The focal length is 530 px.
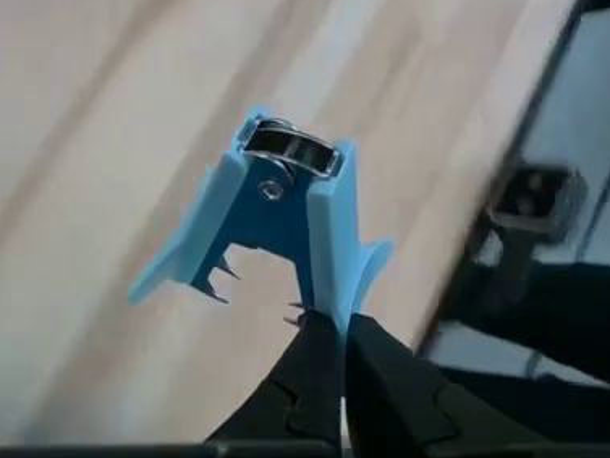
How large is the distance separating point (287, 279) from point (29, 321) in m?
0.117

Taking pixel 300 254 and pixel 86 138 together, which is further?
pixel 86 138

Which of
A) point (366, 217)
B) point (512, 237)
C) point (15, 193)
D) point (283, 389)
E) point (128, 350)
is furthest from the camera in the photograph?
point (512, 237)

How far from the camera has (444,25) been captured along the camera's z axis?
305 millimetres

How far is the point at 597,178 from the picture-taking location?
218.2 centimetres

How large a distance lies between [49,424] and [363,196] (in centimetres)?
18.2

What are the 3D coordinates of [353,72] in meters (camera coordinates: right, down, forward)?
(0.024, -0.080, 0.269)

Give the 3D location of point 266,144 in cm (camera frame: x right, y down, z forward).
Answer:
(-0.8, -1.6, 10.2)

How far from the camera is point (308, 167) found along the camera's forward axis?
0.098 metres

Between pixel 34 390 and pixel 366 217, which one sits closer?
pixel 34 390

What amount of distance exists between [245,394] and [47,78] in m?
0.163

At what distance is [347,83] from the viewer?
267mm

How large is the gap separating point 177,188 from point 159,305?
0.050 m

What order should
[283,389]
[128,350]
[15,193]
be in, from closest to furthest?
[283,389]
[15,193]
[128,350]

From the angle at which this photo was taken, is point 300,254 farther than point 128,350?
No

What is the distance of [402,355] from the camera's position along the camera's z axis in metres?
0.084

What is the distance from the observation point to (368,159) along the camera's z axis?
0.282m

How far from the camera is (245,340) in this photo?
0.816ft

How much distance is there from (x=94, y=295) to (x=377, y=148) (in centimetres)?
16.3

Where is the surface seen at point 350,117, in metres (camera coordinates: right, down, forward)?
(0.023, -0.057, 0.271)

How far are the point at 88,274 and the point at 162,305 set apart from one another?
35 millimetres

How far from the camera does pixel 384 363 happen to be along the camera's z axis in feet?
0.265

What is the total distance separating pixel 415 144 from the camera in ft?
0.991
